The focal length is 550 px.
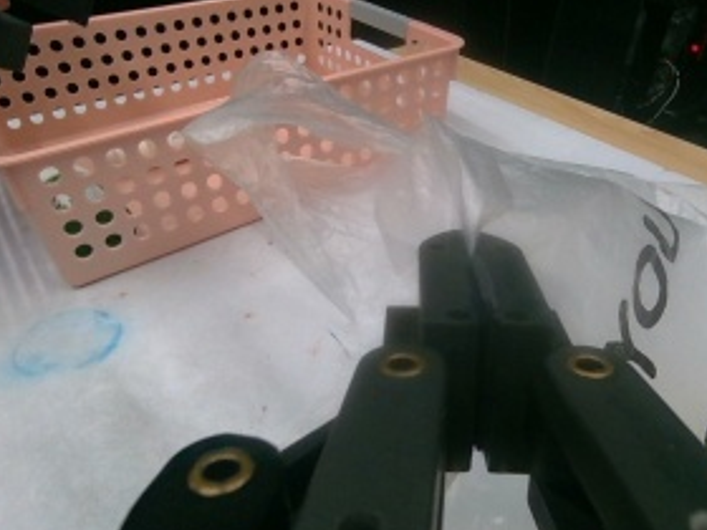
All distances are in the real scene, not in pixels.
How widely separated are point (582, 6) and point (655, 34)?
43.1 cm

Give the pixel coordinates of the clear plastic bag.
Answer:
[354, 198]

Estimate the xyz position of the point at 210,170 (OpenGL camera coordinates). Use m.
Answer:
(-0.077, 0.052, -0.314)

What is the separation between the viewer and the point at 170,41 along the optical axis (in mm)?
460

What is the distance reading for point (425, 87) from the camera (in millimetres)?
369

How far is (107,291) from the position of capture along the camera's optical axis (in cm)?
31.2

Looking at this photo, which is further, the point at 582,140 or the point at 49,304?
the point at 582,140

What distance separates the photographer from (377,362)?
7.3 centimetres

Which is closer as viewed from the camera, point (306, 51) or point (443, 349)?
point (443, 349)

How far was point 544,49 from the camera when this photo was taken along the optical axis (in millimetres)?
1347

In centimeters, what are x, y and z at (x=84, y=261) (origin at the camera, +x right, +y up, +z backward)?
(-13.9, 0.2, -30.7)

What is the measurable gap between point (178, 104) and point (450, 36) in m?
0.24

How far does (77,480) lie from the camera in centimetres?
22.5

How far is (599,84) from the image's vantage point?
4.914ft

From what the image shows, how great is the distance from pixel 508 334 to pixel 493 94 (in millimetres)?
494

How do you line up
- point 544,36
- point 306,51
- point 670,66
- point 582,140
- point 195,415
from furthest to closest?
point 670,66 > point 544,36 > point 306,51 > point 582,140 > point 195,415

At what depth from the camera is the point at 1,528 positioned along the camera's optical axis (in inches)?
8.39

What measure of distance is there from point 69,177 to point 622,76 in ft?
5.38
